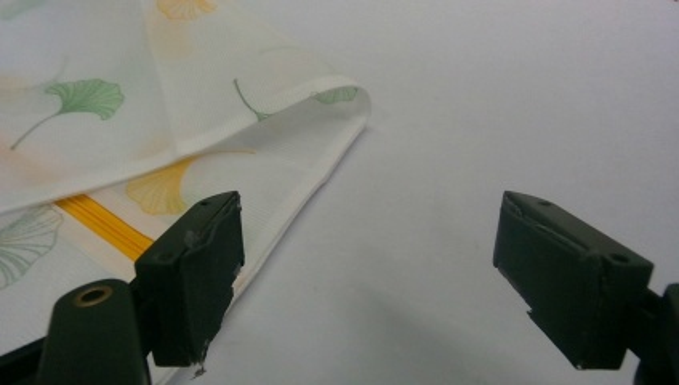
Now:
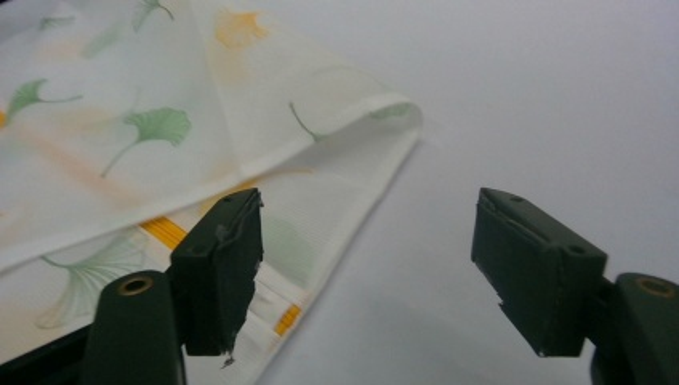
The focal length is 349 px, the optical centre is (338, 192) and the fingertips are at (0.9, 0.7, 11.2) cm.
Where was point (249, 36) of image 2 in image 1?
[194, 9]
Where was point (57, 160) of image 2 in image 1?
out of view
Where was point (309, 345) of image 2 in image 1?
[243, 331]
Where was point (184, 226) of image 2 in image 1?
[108, 206]
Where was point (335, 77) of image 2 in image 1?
[283, 58]
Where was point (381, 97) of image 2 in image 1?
[330, 79]
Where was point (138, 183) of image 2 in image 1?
[56, 158]
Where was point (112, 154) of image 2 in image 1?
[27, 125]
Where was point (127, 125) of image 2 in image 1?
[48, 95]
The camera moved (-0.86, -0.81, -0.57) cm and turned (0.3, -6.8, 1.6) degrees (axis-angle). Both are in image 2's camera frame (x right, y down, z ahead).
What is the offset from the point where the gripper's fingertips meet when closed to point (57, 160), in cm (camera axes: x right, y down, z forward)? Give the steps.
Same point in image 1: out of view, so can't triangulate
Depth by eye ≈ 22.2 cm
Right of the camera ≈ -18.1 cm
Down from the camera ≈ -2.0 cm
Offset = (right, down, depth) − fingertips = (-18.1, -2.0, 22.2) − (0.9, 0.7, 11.2) = (-19.0, -2.7, 11.0) cm
Between the fingers? no
